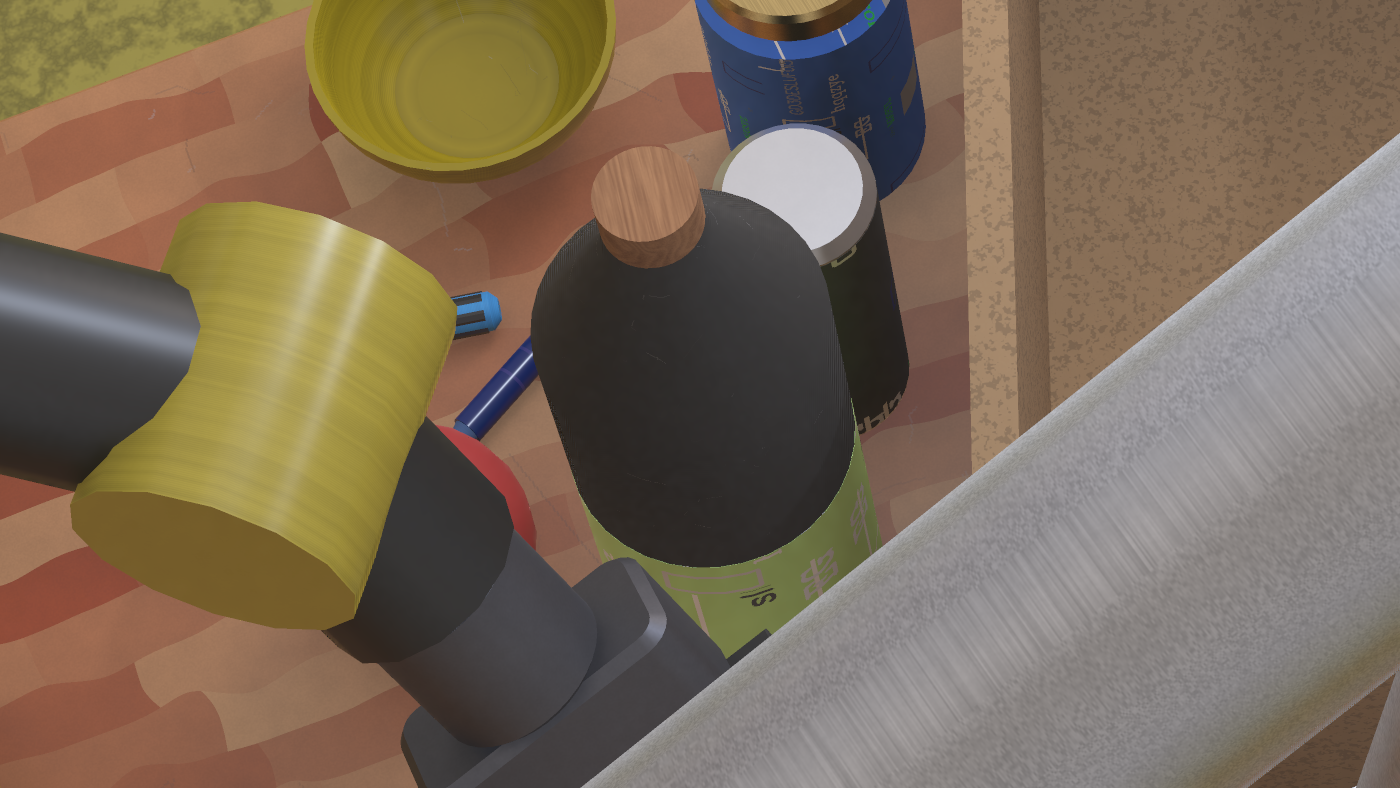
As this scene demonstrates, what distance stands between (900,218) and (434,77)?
17.7 centimetres

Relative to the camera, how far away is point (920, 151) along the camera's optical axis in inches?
66.68

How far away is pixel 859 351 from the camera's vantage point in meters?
1.601

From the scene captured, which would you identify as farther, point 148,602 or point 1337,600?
point 148,602

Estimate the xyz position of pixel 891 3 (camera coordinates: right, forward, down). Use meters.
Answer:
(0.063, 1.598, -0.128)

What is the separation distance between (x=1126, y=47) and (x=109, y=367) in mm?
570

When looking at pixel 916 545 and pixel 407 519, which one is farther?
pixel 407 519

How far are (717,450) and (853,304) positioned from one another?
182mm

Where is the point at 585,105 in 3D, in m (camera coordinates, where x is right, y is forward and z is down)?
(-0.039, 1.679, -0.099)

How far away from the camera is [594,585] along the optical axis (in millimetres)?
1351

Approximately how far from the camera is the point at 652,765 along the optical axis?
95.5cm

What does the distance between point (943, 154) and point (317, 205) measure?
0.725ft

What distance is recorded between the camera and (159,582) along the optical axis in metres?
1.283

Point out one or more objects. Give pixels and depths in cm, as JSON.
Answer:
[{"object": "bowl", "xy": [459, 79], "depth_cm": 173.2}]

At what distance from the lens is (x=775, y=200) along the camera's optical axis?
154.7 cm

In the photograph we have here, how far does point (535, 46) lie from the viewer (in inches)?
68.27

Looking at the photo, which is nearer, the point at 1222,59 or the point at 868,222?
the point at 868,222

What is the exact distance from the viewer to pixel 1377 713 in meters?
1.472
